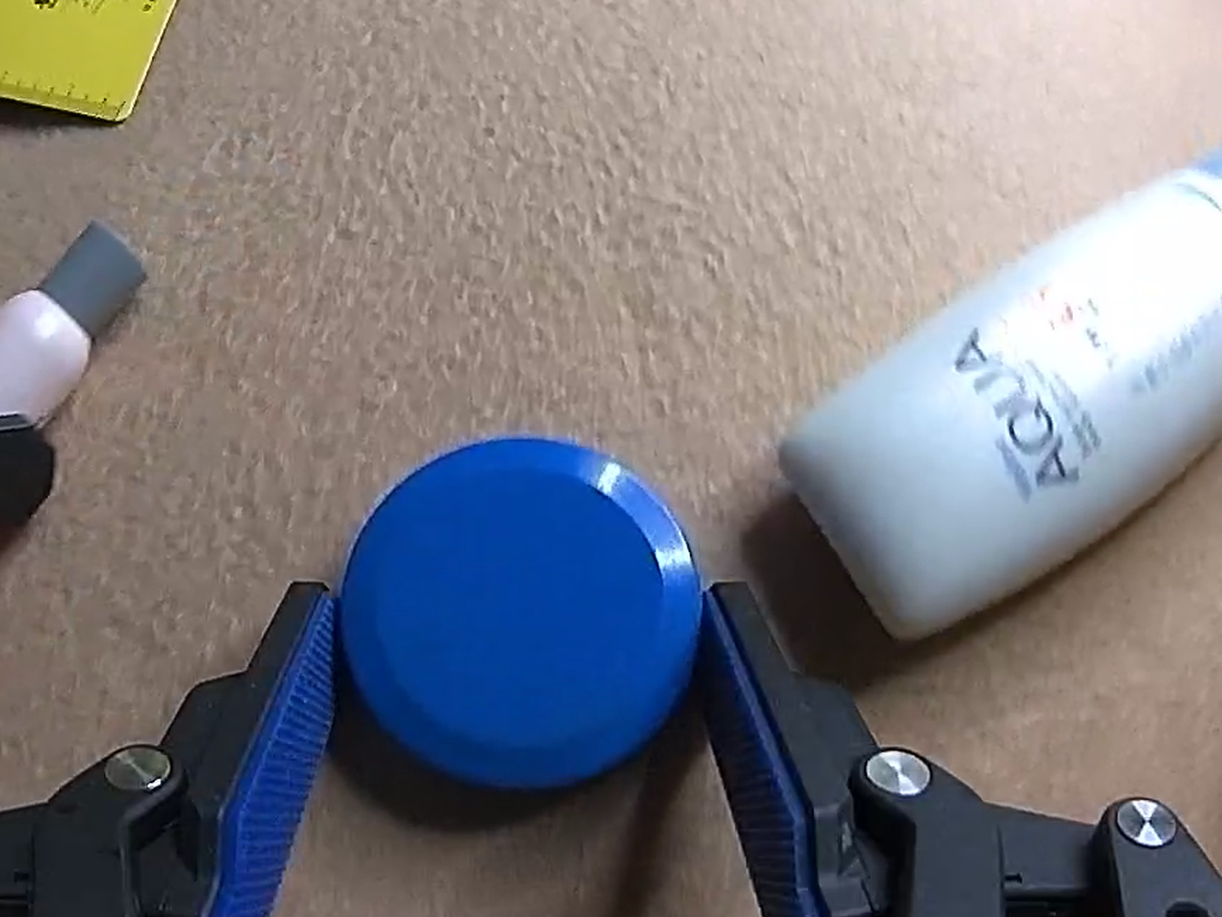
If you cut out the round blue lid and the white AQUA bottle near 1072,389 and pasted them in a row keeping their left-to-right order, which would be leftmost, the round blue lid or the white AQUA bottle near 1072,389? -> The round blue lid
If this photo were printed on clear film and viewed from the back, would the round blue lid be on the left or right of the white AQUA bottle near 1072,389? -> Right
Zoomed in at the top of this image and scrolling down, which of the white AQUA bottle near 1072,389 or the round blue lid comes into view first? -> The white AQUA bottle
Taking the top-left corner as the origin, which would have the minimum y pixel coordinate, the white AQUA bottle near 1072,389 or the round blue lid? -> The white AQUA bottle
